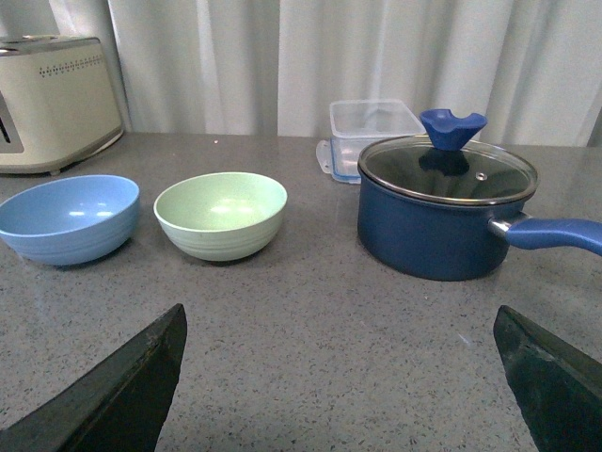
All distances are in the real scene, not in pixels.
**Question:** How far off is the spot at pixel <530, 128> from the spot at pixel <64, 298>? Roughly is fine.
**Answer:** 31 in

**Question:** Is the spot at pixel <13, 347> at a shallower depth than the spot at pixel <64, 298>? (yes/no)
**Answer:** yes

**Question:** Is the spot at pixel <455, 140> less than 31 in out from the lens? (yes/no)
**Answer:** yes

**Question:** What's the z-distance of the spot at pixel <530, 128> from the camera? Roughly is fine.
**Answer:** 28 in

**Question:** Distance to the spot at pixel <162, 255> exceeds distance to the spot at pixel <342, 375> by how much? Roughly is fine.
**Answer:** 5 in

